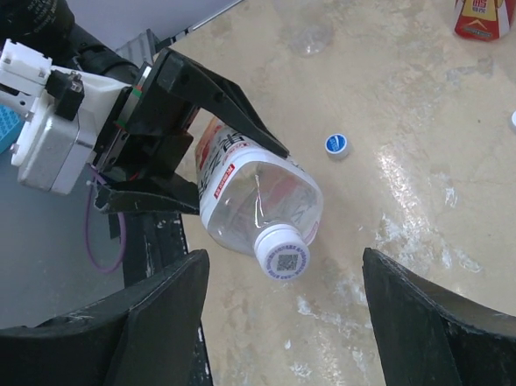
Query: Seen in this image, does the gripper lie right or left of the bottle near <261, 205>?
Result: right
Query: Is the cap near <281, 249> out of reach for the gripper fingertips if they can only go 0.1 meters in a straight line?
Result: nope
